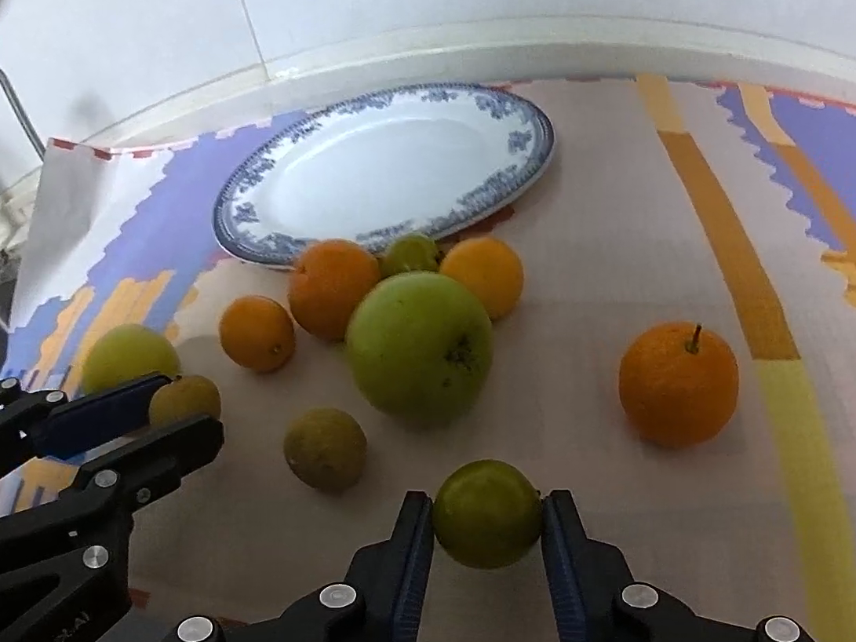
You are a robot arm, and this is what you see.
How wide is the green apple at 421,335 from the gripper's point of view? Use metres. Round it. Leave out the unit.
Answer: 0.05
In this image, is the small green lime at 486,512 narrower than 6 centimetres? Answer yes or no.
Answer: Yes.
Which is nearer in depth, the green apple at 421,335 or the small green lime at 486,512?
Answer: small green lime
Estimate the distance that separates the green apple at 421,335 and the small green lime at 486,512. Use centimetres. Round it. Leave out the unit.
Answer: 6
